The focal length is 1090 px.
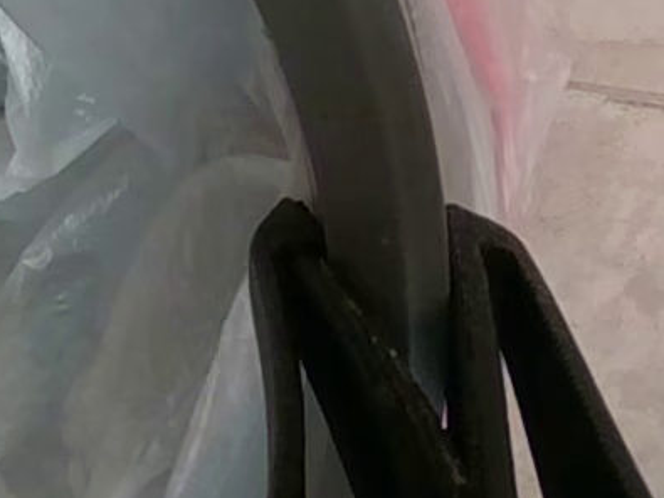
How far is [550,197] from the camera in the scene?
428 millimetres

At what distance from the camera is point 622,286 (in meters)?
0.453

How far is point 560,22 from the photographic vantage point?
1.293ft

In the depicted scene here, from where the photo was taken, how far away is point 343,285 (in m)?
0.116

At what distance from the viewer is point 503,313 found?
11.8 cm

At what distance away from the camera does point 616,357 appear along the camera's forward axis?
0.476 meters
